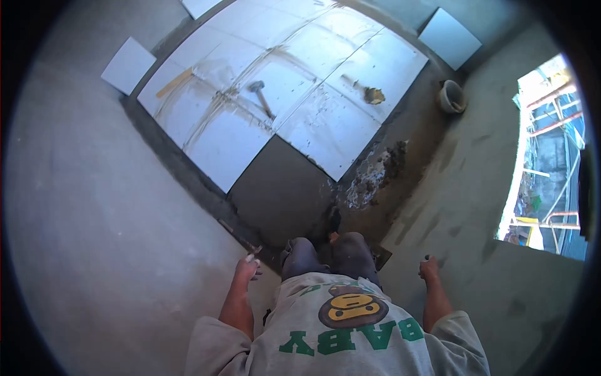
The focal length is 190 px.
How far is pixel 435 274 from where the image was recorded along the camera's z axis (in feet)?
1.417

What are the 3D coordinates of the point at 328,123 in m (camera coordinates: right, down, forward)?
(0.179, -0.440, 1.178)

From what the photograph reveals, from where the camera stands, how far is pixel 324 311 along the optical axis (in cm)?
25.7

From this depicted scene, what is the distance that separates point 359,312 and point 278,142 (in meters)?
1.095

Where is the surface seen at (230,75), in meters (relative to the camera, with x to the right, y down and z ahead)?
(-0.535, -0.886, 1.201)

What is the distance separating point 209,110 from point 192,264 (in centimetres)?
108.7

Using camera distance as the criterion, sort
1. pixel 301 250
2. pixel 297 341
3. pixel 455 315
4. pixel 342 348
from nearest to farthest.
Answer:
pixel 342 348
pixel 297 341
pixel 455 315
pixel 301 250

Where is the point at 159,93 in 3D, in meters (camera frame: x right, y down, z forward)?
(-1.302, -0.909, 1.244)

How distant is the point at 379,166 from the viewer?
3.945 ft

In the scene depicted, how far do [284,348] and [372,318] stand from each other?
12.4cm

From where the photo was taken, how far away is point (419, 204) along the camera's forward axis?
3.340 feet

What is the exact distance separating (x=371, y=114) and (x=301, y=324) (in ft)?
4.196

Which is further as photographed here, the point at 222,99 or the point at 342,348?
the point at 222,99

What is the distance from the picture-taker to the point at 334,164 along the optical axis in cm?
117.8

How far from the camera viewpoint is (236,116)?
1181 mm

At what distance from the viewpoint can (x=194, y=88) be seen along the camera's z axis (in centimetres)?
120.5

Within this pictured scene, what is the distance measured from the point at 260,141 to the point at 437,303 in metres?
1.196

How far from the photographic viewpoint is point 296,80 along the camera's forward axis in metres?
1.193

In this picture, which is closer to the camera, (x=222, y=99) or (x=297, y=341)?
(x=297, y=341)

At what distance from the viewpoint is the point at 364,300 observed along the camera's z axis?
261 mm

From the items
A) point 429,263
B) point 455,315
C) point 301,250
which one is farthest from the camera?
point 301,250

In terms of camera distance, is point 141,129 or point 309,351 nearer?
point 309,351

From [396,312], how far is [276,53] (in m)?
1.635
